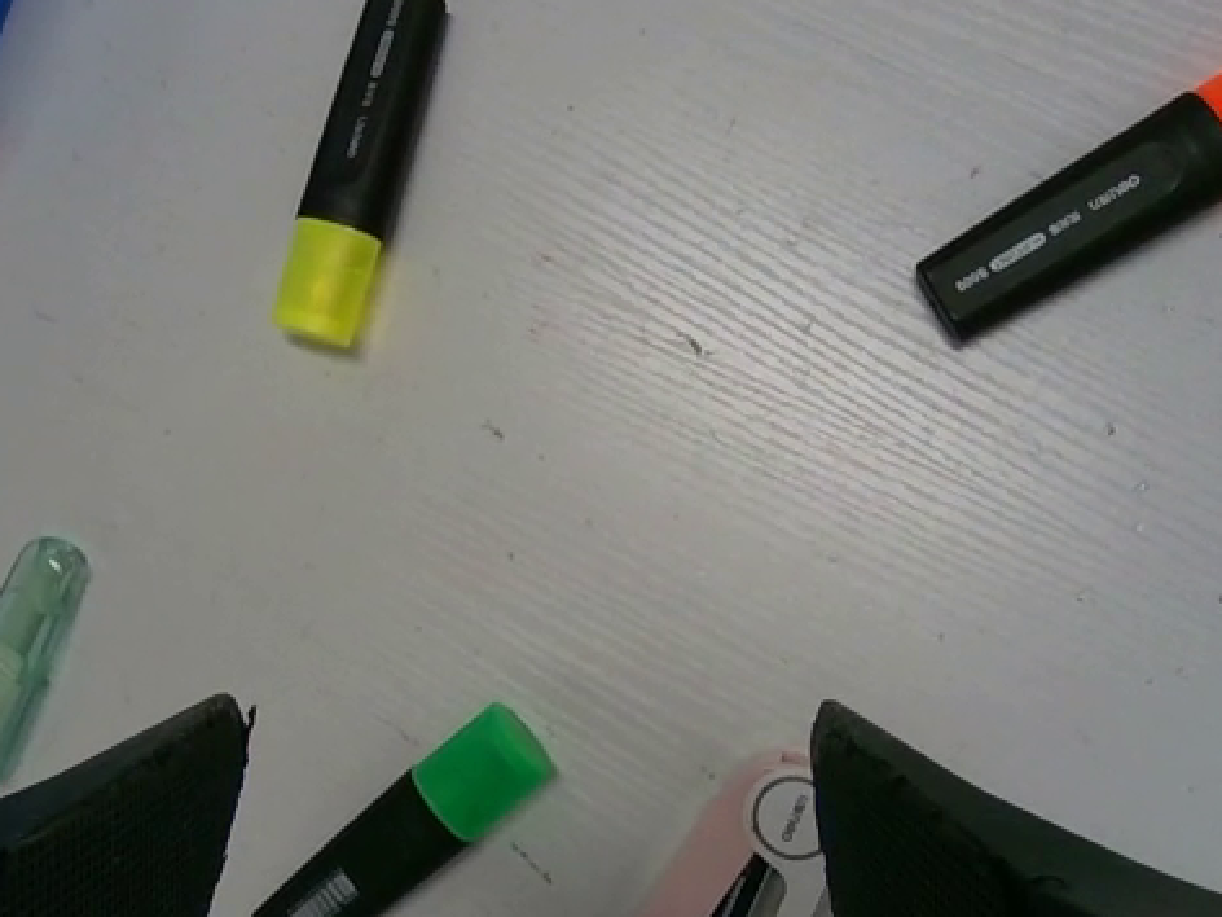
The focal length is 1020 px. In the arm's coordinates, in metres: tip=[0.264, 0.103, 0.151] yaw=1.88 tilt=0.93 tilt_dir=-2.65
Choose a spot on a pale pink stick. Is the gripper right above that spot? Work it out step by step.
Pale pink stick: pixel (736, 866)
Spot straight below the gripper: (663, 678)
Offset right in the picture ≈ 0.022 m
Offset up in the picture ≈ -0.046 m
Picture right, in the arm's axes = (cos(yaw), sin(yaw)) = (cos(1.88), sin(1.88)) = (-0.304, 0.953)
Picture up, in the arm's axes = (-sin(yaw), cos(yaw)) = (-0.953, -0.304)
Move = offset right × picture right + offset up × picture up = 0.022 × (-0.304, 0.953) + (-0.046) × (-0.953, -0.304) = (0.037, 0.035) m
New position = tip + move = (0.264, 0.103) + (0.037, 0.035) = (0.301, 0.138) m
Distance to move = √(0.037² + 0.035²) = 0.051 m
Lined up (within 0.02 m)? 0.051 ≥ 0.02, so no
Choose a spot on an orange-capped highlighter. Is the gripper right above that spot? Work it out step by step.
Orange-capped highlighter: pixel (1150, 174)
Spot straight below the gripper: (663, 678)
Offset right in the picture ≈ 0.121 m
Offset up in the picture ≈ 0.125 m
Picture right, in the arm's axes = (cos(yaw), sin(yaw)) = (cos(1.88), sin(1.88)) = (-0.304, 0.953)
Picture up, in the arm's axes = (-sin(yaw), cos(yaw)) = (-0.953, -0.304)
Move = offset right × picture right + offset up × picture up = 0.121 × (-0.304, 0.953) + 0.125 × (-0.953, -0.304) = (-0.156, 0.077) m
New position = tip + move = (0.264, 0.103) + (-0.156, 0.077) = (0.108, 0.180) m
Distance to move = √((-0.156)² + 0.077²) = 0.174 m
Lined up (within 0.02 m)? 0.174 ≥ 0.02, so no
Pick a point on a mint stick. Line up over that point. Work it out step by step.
Mint stick: pixel (9, 656)
Spot straight below the gripper: (663, 678)
Offset right in the picture ≈ -0.210 m
Offset up in the picture ≈ 0.003 m
Picture right, in the arm's axes = (cos(yaw), sin(yaw)) = (cos(1.88), sin(1.88)) = (-0.304, 0.953)
Picture up, in the arm's axes = (-sin(yaw), cos(yaw)) = (-0.953, -0.304)
Move = offset right × picture right + offset up × picture up = -0.210 × (-0.304, 0.953) + 0.003 × (-0.953, -0.304) = (0.061, -0.201) m
New position = tip + move = (0.264, 0.103) + (0.061, -0.201) = (0.325, -0.098) m
Distance to move = √(0.061² + (-0.201)²) = 0.210 m
Lined up before the move (within 0.02 m)? 0.210 ≥ 0.02, so no
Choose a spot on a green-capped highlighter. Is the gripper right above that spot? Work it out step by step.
Green-capped highlighter: pixel (402, 835)
Spot straight below the gripper: (663, 678)
Offset right in the picture ≈ -0.072 m
Offset up in the picture ≈ -0.045 m
Picture right, in the arm's axes = (cos(yaw), sin(yaw)) = (cos(1.88), sin(1.88)) = (-0.304, 0.953)
Picture up, in the arm's axes = (-sin(yaw), cos(yaw)) = (-0.953, -0.304)
Move = offset right × picture right + offset up × picture up = -0.072 × (-0.304, 0.953) + (-0.045) × (-0.953, -0.304) = (0.065, -0.055) m
New position = tip + move = (0.264, 0.103) + (0.065, -0.055) = (0.329, 0.048) m
Distance to move = √(0.065² + (-0.055)²) = 0.085 m
Lined up (within 0.02 m)? 0.085 ≥ 0.02, so no
